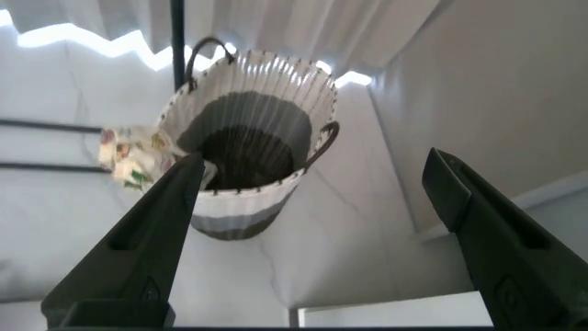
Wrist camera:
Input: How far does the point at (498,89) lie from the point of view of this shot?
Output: Approximately 0.988 meters.
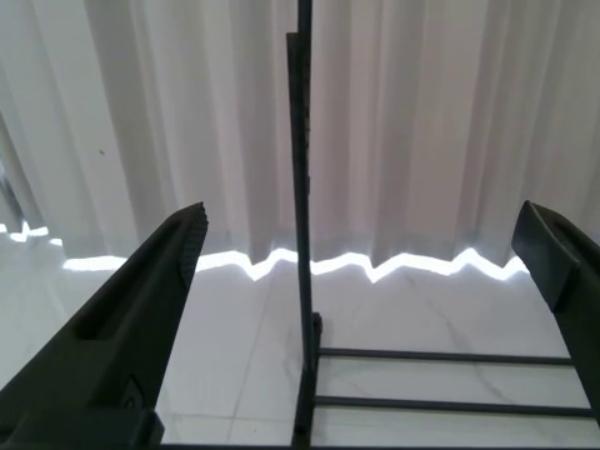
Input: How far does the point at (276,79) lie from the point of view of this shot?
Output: Approximately 1.137 meters.
